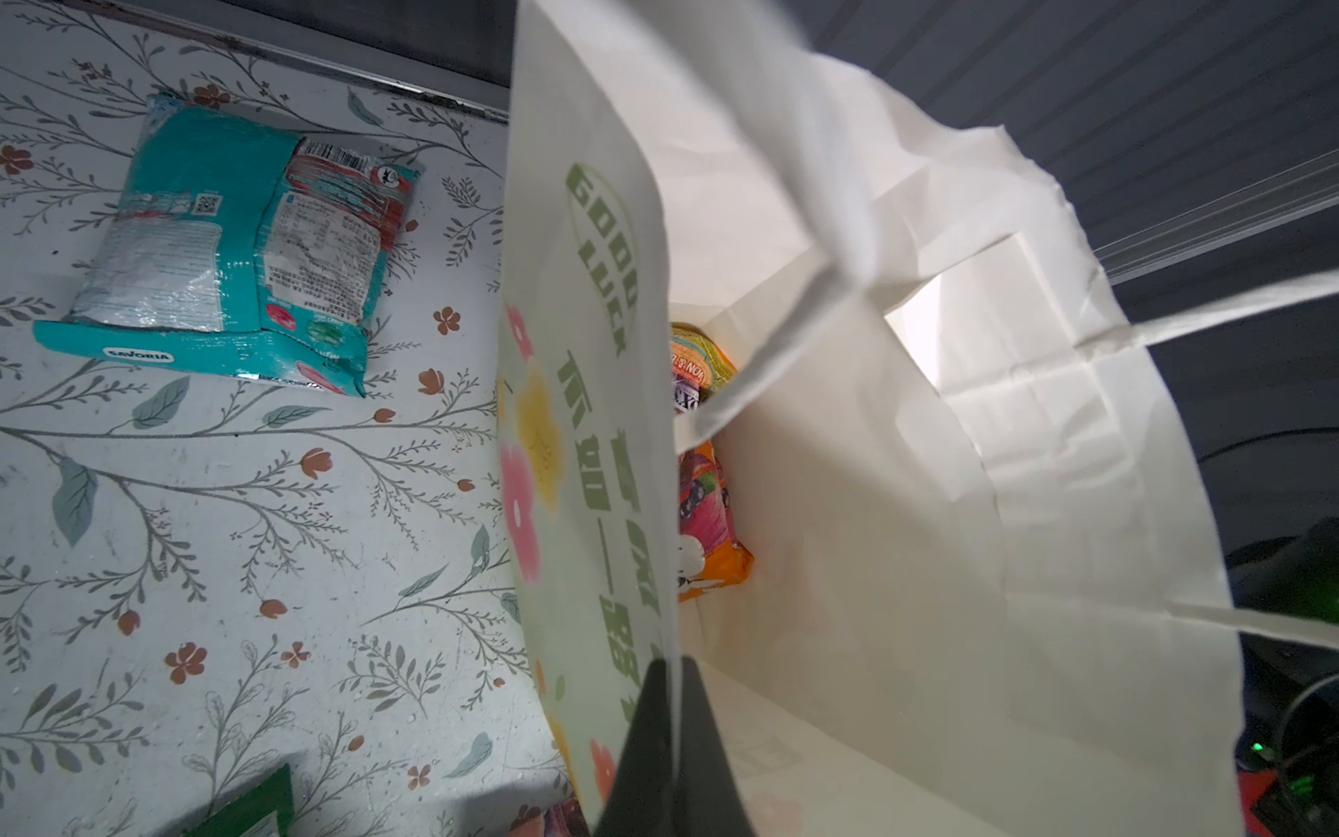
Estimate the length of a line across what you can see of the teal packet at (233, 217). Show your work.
Physical size ≈ 13.3 cm
Edge pixels: (196, 372), (256, 123)
Size in pixels = sqrt((256 - 196)^2 + (372 - 123)^2) = 256 px
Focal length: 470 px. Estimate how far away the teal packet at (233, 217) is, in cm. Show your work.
Distance = focal length * physical size / size in pixels = 470 * 13.3 / 256 = 24.4 cm
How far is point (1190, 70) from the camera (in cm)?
36.1
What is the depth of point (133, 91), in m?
0.265
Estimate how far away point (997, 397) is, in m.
0.152
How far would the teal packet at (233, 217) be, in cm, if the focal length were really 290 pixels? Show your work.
Distance = focal length * physical size / size in pixels = 290 * 13.3 / 256 = 15.1 cm
